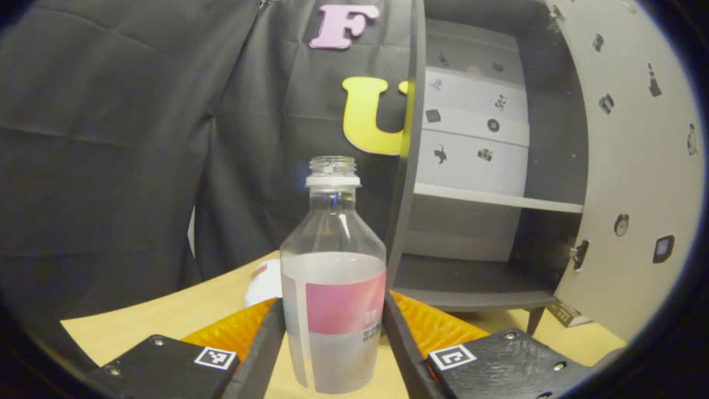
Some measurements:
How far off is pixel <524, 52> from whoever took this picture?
551 mm.
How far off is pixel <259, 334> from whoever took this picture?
93 mm.
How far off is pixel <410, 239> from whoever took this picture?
641 mm.
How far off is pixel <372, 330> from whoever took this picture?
115 mm.
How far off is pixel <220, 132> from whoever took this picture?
898 mm.
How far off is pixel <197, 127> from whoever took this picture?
813 mm.
